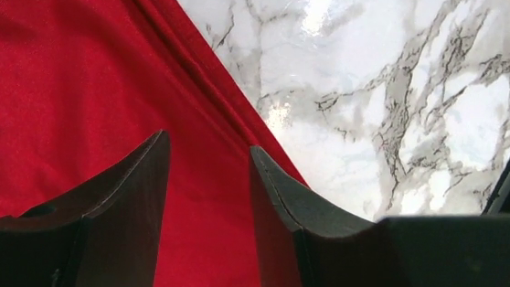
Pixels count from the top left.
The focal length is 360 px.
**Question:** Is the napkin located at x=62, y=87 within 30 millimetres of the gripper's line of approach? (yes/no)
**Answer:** No

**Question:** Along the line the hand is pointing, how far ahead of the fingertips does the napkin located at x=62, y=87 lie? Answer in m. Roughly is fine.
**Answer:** Roughly 0.05 metres

